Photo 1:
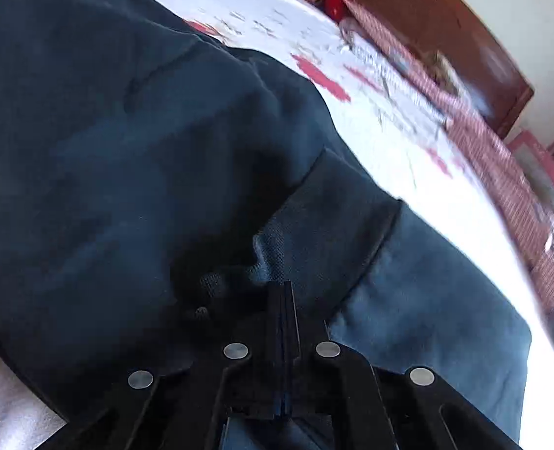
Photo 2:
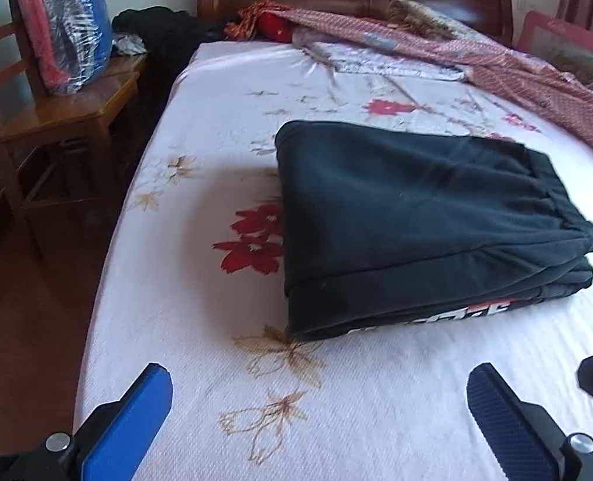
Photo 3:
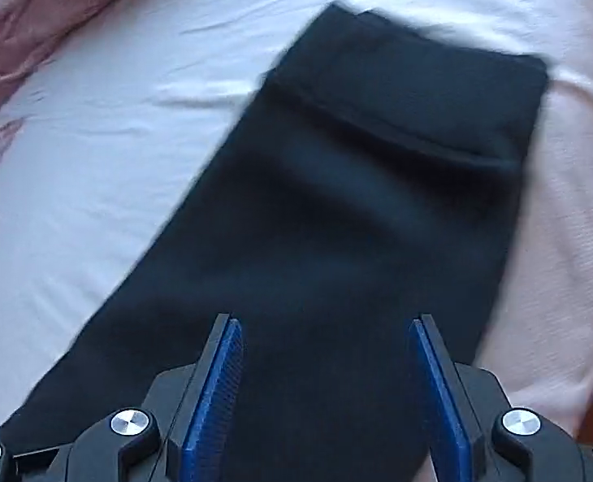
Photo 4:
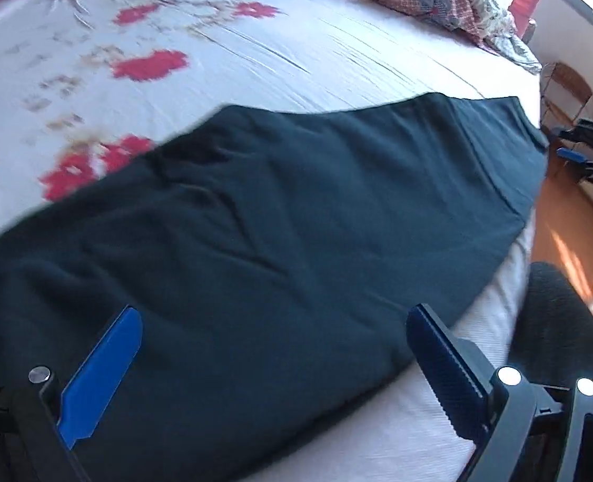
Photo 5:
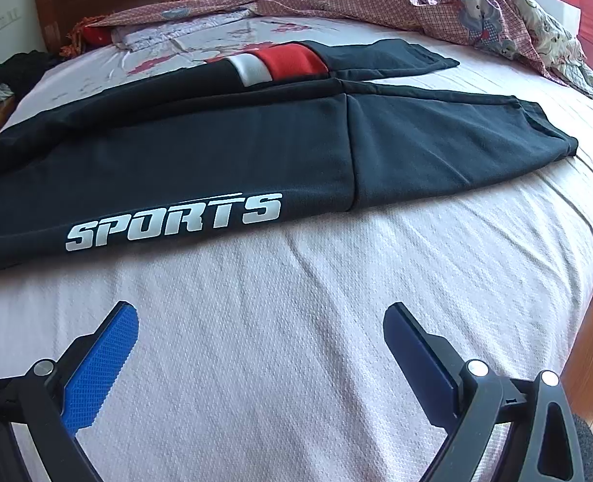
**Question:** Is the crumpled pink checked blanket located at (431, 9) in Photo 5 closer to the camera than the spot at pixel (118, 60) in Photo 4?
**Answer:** no

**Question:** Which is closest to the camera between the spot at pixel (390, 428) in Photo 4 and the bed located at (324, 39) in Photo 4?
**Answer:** the spot at pixel (390, 428) in Photo 4

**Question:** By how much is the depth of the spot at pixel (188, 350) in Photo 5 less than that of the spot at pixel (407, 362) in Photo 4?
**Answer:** 4 in

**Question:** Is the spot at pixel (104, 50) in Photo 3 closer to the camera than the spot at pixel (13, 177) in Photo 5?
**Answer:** no

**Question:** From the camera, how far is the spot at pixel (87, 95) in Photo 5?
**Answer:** 16 in

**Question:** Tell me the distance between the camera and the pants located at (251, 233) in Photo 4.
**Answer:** 9 in

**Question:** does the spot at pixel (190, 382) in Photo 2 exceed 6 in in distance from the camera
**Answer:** yes

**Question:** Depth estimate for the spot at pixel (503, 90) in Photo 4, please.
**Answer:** 25 in

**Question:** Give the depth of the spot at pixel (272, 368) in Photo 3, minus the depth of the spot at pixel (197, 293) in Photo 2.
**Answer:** -3 in

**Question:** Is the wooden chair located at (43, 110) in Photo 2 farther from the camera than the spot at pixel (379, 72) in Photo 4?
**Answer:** yes

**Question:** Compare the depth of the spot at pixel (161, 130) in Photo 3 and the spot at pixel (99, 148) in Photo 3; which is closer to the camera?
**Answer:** the spot at pixel (161, 130) in Photo 3

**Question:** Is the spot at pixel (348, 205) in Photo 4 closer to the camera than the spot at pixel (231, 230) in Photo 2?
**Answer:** yes

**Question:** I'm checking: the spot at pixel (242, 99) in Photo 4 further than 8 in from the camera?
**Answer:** yes

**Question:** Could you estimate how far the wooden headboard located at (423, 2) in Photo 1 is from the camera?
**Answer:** 51 in

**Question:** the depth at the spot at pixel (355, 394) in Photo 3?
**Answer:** 7 in

